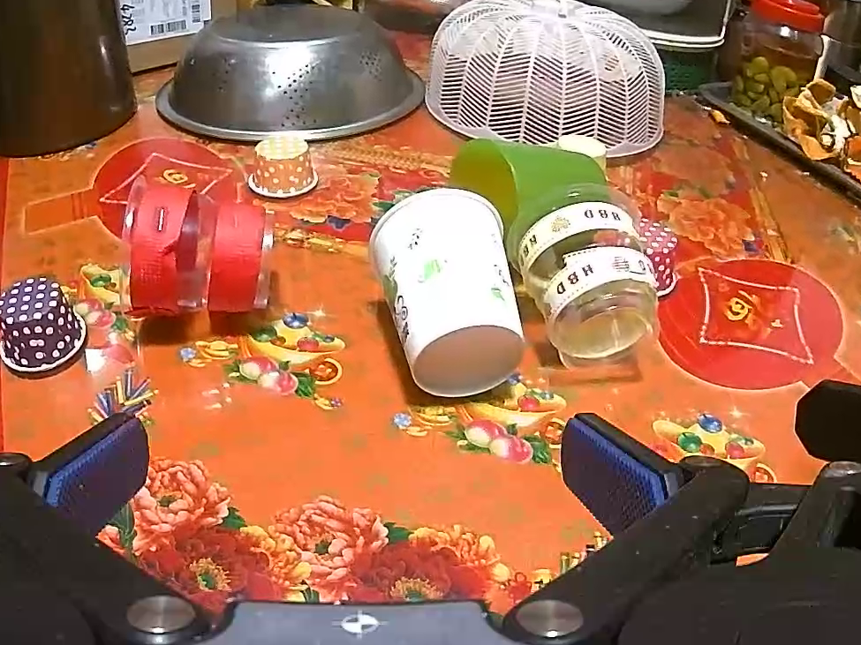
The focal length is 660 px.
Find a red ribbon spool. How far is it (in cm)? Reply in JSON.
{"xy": [194, 248], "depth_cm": 31.0}
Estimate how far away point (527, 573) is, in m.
0.23
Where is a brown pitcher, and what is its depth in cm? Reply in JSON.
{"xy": [36, 4], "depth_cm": 46.8}
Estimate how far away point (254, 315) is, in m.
0.36
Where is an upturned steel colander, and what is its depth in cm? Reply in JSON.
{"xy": [291, 75], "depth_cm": 53.7}
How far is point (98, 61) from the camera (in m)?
0.53
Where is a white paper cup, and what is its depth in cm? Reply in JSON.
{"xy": [446, 291], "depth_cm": 28.3}
